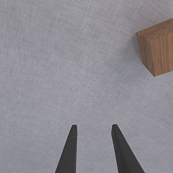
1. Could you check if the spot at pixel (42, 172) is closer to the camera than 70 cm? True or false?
True.
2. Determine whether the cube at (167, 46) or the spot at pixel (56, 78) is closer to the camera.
cube at (167, 46)
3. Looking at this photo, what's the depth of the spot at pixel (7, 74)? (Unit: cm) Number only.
19.9
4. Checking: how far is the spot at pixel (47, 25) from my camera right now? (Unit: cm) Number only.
16.5
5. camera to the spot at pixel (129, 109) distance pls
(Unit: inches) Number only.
9.4
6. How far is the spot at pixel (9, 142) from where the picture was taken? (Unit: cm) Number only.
28.4
